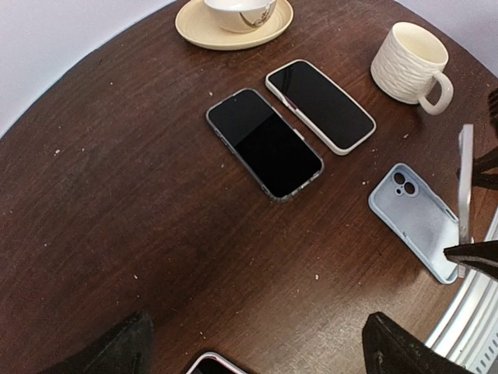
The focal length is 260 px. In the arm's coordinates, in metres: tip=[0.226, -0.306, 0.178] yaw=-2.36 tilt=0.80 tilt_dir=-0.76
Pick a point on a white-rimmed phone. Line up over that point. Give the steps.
White-rimmed phone: pixel (210, 362)
Spot straight below the gripper: (262, 308)
Offset right in the image ≈ -0.051 m
Offset up in the image ≈ -0.058 m
Image right, in the arm's axes = (cos(yaw), sin(yaw)) = (cos(-2.36), sin(-2.36)) = (-0.710, -0.704)
Image up, in the arm's axes = (-sin(yaw), cos(yaw)) = (0.704, -0.710)
Move = offset right × image right + offset up × image up = -0.051 × (-0.710, -0.704) + (-0.058) × (0.704, -0.710) = (-0.005, 0.077) m
New position = tip + move = (0.226, -0.306) + (-0.005, 0.077) = (0.221, -0.229) m
Length of the move = √((-0.005)² + 0.077²) = 0.077 m
Lined up to begin with (within 0.02 m)? 0.077 ≥ 0.02, so no
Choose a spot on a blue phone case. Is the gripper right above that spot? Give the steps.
Blue phone case: pixel (419, 217)
Spot straight below the gripper: (262, 308)
Offset right in the image ≈ 0.188 m
Offset up in the image ≈ 0.092 m
Image right, in the arm's axes = (cos(yaw), sin(yaw)) = (cos(-2.36), sin(-2.36)) = (-0.710, -0.704)
Image up, in the arm's axes = (-sin(yaw), cos(yaw)) = (0.704, -0.710)
Move = offset right × image right + offset up × image up = 0.188 × (-0.710, -0.704) + 0.092 × (0.704, -0.710) = (-0.069, -0.198) m
New position = tip + move = (0.226, -0.306) + (-0.069, -0.198) = (0.157, -0.504) m
Length of the move = √((-0.069)² + (-0.198)²) = 0.210 m
Lined up (within 0.02 m)? 0.210 ≥ 0.02, so no
